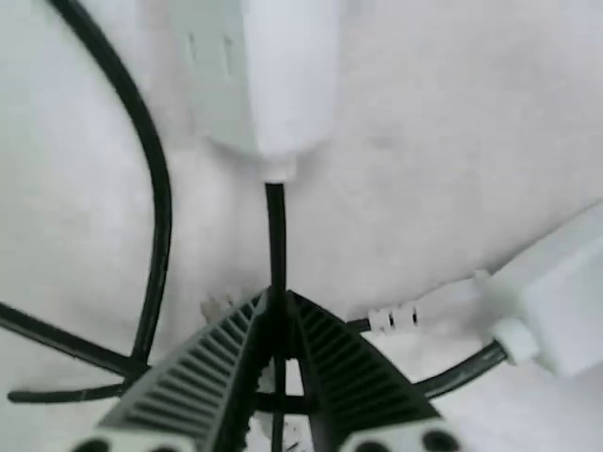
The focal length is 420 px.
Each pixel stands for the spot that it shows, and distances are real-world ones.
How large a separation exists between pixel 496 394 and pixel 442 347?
0.039 meters

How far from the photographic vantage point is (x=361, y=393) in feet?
0.279

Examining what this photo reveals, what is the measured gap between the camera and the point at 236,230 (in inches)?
4.70

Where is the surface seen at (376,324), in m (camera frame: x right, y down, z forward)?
(0.025, 0.032, 0.142)

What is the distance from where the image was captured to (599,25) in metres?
0.099

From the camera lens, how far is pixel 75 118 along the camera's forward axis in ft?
0.327

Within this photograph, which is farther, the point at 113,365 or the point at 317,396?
the point at 113,365

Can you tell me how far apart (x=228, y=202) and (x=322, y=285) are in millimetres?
40

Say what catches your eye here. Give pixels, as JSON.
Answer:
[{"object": "cord", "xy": [275, 231]}]

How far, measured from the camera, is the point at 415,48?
9.9cm

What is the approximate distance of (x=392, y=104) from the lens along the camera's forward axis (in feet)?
0.345

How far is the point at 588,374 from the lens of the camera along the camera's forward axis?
0.554 ft

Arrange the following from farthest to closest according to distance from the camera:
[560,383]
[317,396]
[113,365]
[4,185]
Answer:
[560,383] > [113,365] > [4,185] > [317,396]

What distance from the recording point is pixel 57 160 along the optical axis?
10.5 centimetres

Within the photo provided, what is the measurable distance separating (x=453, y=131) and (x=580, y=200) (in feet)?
0.159

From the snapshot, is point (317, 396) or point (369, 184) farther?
point (369, 184)

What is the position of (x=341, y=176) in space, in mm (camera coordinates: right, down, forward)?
(10, -14, 114)

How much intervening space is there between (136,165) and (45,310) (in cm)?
5.8
